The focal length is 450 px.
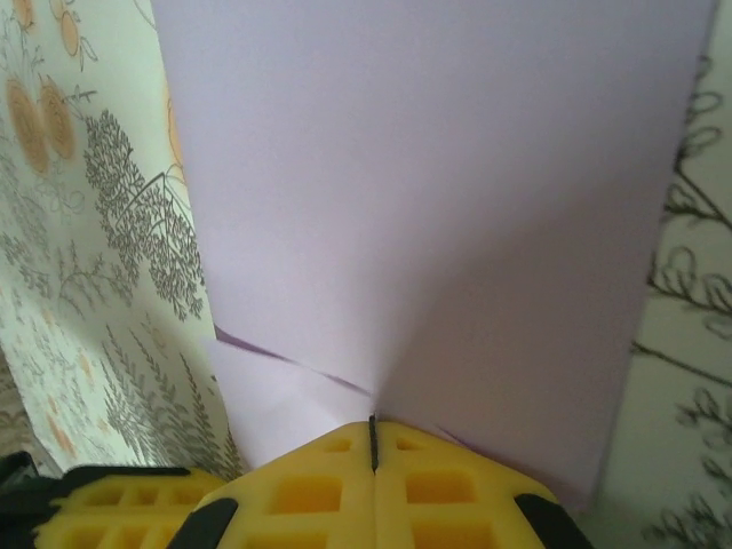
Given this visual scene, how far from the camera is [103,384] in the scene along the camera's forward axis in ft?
0.785

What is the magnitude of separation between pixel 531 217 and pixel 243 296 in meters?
0.078

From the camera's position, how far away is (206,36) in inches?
3.68

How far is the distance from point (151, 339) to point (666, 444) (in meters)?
0.165

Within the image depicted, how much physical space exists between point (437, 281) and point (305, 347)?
42mm

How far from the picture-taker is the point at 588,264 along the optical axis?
0.057 metres

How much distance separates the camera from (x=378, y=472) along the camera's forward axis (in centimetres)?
6.9

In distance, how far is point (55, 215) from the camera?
8.05 inches

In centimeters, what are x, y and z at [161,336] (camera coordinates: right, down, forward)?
(-7.5, 2.3, 16.1)

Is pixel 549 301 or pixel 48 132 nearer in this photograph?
pixel 549 301

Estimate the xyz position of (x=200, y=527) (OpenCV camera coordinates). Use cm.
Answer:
(-2.1, 3.2, 5.6)

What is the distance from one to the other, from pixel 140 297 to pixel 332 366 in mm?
100

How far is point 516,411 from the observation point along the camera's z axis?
2.82 inches

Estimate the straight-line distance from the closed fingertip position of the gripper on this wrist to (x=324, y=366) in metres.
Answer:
0.020

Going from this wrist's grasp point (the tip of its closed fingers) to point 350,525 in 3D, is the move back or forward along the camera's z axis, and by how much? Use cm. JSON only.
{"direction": "back", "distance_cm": 3.7}

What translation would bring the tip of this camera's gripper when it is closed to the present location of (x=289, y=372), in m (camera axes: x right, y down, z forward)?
(-0.021, -0.011, 0.018)

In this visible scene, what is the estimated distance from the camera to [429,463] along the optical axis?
0.235ft

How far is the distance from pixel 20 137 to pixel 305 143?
0.643 feet

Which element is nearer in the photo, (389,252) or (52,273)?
(389,252)

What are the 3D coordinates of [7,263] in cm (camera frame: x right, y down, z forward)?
(-26.0, -0.8, 31.7)

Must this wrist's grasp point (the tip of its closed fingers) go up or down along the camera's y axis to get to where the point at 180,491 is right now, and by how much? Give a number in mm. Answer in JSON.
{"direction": "down", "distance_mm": 37}

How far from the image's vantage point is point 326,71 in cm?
7.6

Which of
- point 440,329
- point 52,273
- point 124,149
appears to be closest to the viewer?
point 440,329

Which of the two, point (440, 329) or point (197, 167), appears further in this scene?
point (197, 167)

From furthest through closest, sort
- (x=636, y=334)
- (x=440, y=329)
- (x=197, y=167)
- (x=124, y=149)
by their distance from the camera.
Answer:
(x=124, y=149) → (x=197, y=167) → (x=440, y=329) → (x=636, y=334)

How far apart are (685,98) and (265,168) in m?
0.073

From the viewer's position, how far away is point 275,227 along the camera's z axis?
0.098 metres
